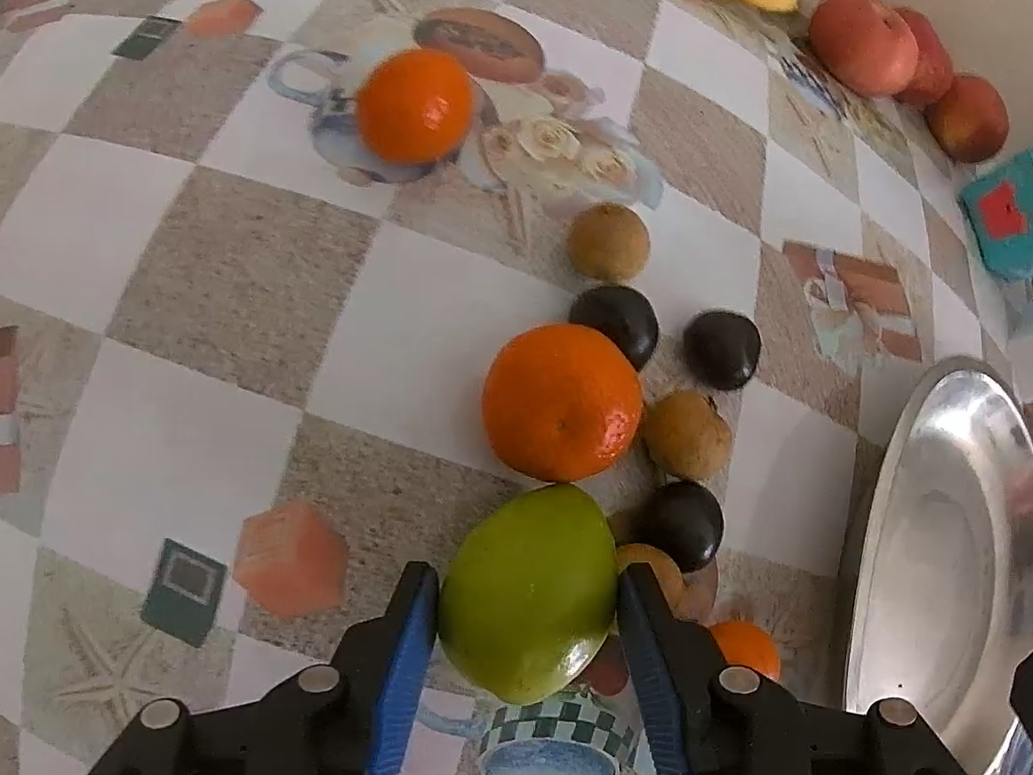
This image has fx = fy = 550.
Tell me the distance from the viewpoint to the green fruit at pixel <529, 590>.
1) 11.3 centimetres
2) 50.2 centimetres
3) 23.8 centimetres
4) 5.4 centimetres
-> 1
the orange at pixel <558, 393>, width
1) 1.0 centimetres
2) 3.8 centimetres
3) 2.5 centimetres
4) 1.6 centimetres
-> 2
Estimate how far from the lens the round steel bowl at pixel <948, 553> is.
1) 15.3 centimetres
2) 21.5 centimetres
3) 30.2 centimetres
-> 2
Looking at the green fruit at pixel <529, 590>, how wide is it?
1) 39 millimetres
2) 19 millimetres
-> 1
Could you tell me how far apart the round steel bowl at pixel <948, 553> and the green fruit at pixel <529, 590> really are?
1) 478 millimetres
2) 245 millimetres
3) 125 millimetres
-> 2
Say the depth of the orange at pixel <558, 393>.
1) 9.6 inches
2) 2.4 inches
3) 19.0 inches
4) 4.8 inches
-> 4
